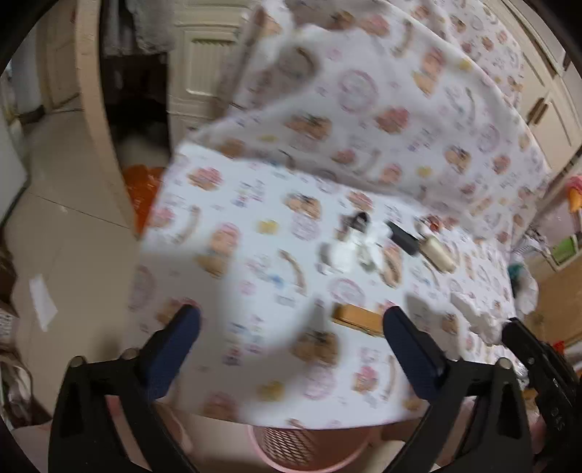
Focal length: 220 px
A straight line from the brown wrapper at pixel 358,318 to the patterned sheet at pixel 255,262 would be 9.0 centimetres long.
A straight line from the spot at 390,283 to the orange bag at pixel 143,189 would be 62.6 centimetres long.
A straight line from the spot at 306,173 to the spot at 276,157 would be 3.7 centimetres long.
A straight line from the spot at 353,254 to the spot at 209,406 would be 16.2 centimetres long.
A straight line from the spot at 245,91 to the spot at 168,331 would be 23.7 centimetres long.
The distance between the lens and the orange bag at pixel 143,189 is 51.5 centimetres.
